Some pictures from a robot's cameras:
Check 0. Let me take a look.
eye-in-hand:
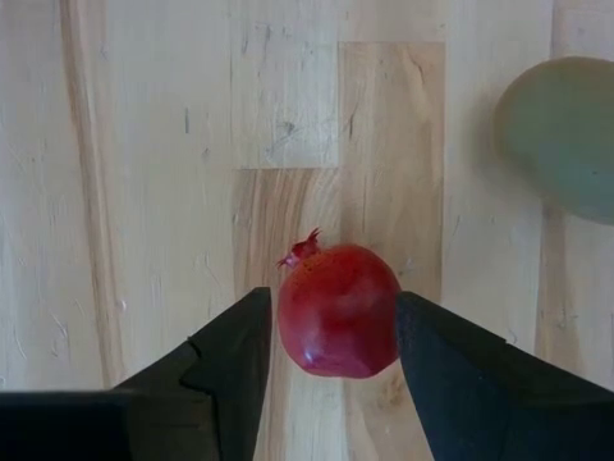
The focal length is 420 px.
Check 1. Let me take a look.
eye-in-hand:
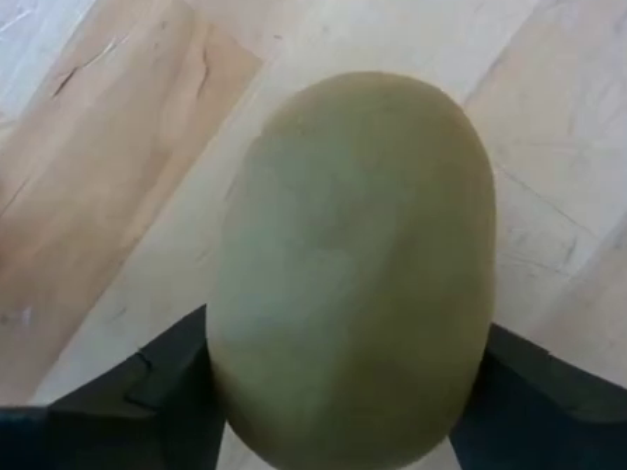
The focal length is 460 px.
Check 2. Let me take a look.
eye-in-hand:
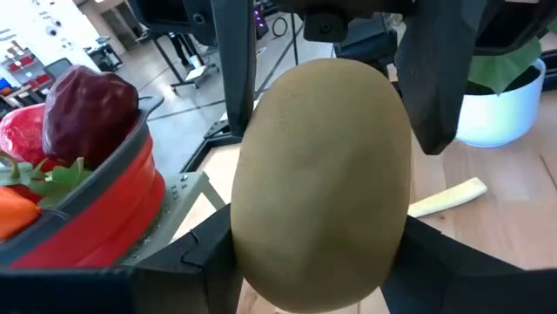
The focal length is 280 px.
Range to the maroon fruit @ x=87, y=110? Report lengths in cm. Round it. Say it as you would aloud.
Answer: twenty-two centimetres
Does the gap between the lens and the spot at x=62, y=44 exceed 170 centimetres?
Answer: yes
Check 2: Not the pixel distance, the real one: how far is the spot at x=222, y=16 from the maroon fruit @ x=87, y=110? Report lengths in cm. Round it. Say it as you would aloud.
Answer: nineteen centimetres
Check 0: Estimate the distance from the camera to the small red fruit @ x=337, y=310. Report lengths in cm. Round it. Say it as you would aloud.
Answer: thirteen centimetres
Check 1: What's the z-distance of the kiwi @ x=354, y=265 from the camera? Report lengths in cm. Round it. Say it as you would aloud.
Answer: seven centimetres
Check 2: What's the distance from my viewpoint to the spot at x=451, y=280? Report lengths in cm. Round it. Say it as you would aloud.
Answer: six centimetres
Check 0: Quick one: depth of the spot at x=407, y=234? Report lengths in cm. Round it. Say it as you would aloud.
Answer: seventeen centimetres
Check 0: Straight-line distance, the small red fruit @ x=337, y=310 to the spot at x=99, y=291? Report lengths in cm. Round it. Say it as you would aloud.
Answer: ten centimetres
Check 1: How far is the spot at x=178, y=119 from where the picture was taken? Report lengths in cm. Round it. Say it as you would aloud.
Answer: eleven centimetres
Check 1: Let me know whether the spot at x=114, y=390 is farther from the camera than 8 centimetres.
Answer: no
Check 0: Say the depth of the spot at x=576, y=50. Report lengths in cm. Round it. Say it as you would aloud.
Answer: seventeen centimetres
